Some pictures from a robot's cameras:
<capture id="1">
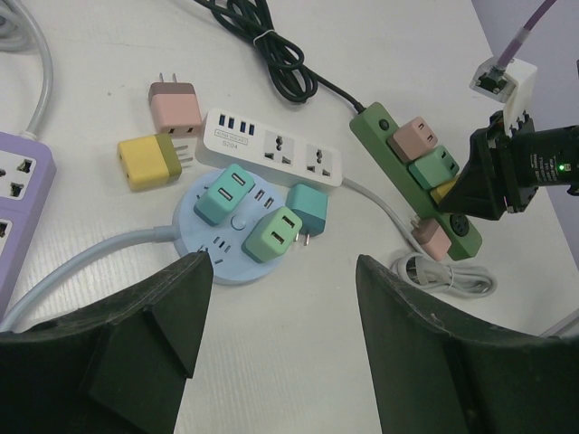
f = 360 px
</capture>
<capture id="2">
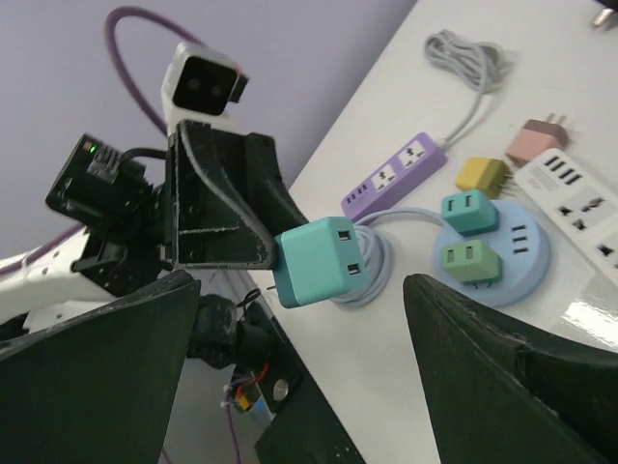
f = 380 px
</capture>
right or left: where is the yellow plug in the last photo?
right

